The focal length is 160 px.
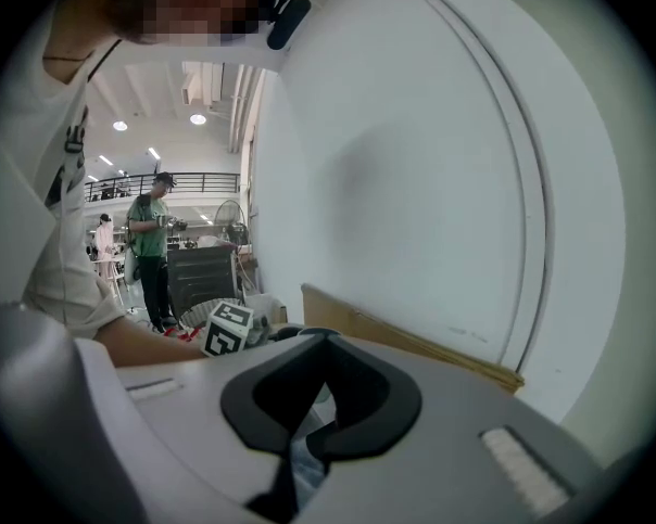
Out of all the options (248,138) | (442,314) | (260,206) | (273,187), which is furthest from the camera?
(248,138)

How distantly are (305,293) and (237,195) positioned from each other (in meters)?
5.789

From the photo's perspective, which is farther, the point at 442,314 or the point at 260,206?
the point at 260,206

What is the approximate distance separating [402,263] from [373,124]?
32.3cm

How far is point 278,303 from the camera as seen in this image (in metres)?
0.991

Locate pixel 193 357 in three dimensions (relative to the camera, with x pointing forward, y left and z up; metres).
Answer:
(0.252, 0.271, -0.196)

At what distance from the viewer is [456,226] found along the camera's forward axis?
0.203 metres

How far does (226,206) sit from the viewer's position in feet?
15.490

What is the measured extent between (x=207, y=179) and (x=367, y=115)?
6.211 metres

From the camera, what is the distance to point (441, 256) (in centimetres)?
22.8

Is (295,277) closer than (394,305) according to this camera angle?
No

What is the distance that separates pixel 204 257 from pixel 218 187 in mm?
5163

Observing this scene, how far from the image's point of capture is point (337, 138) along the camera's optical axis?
416 millimetres

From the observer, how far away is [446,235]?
21.8 cm

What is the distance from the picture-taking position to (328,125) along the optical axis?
1.456 feet

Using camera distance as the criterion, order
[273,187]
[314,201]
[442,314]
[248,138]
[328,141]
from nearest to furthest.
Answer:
1. [442,314]
2. [328,141]
3. [314,201]
4. [273,187]
5. [248,138]

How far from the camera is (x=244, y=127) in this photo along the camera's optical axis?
11.536 feet

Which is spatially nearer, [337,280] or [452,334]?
[452,334]

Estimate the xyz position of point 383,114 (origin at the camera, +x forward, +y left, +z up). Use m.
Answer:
(0.275, -0.124, 0.323)

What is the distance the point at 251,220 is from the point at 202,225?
4.479m

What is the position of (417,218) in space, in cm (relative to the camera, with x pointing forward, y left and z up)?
(25.7, -15.4, 7.4)

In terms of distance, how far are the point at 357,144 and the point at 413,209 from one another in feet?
0.768

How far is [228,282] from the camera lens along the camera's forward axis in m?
1.124
